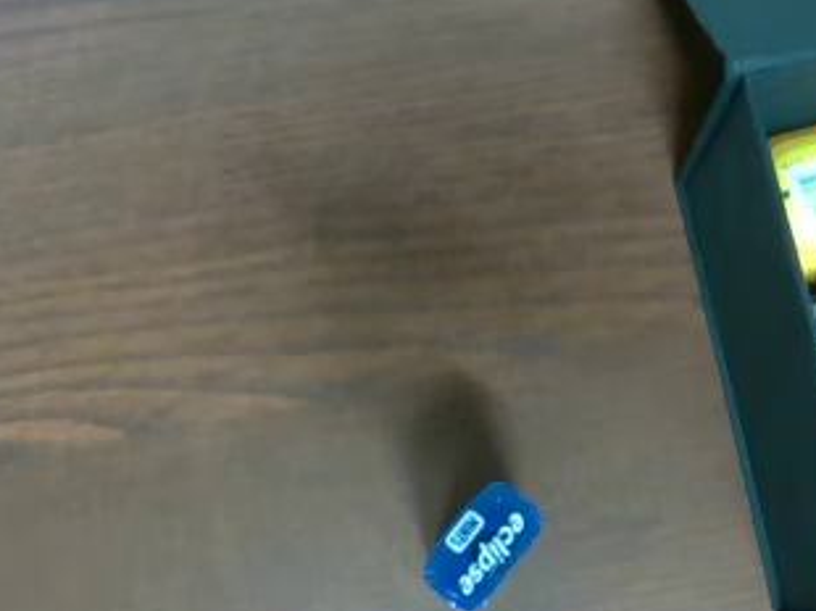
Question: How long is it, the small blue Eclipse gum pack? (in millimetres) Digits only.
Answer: 39

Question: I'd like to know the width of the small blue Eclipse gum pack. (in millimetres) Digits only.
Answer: 23

